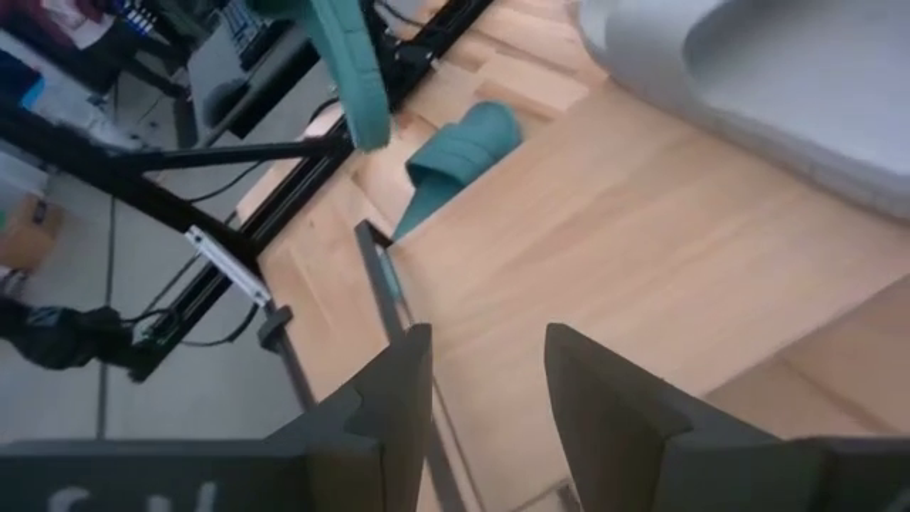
which way to nudge the arm for the grey slide @ (782, 71), left or right
Confirmed: right.
From the fingertips, how far forward (along the gripper axis) is the grey slide @ (782, 71)?
Around 13.3 cm forward.
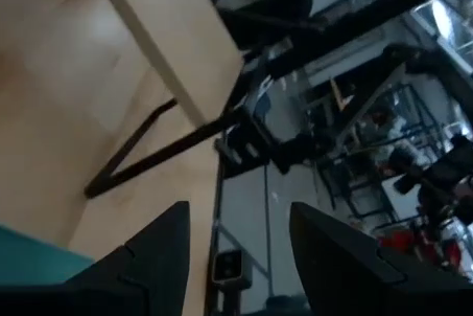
which way to nudge the arm for the plank @ (162, 3), left or right
Confirmed: left.
From the fingertips, how far forward (along the gripper axis) is the plank @ (162, 3)?
Around 20.0 cm forward.
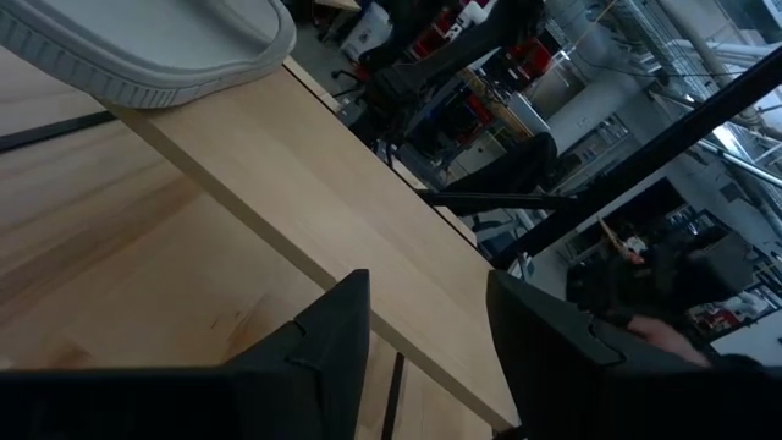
which way to nudge the arm for the plank @ (302, 213), left or right
Confirmed: left.
From the fingertips, how far forward (along the gripper axis) is the plank @ (302, 213)?
Around 13.1 cm forward.
